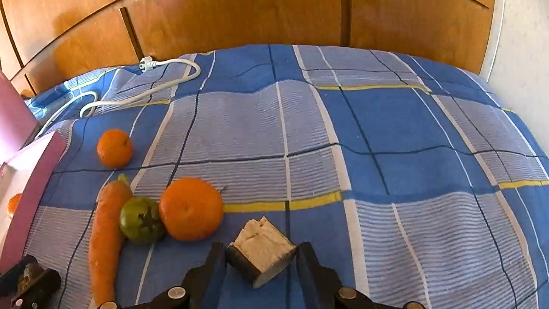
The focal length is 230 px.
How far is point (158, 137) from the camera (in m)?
0.22
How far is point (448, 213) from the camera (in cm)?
12.9
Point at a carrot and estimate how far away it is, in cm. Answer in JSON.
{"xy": [105, 240], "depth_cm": 12.9}
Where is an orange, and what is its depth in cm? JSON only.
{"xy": [191, 208], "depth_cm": 13.0}
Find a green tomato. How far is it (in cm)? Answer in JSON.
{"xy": [141, 220], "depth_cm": 12.9}
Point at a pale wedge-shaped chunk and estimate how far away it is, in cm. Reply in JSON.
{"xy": [262, 255], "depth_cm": 10.7}
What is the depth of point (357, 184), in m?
0.15
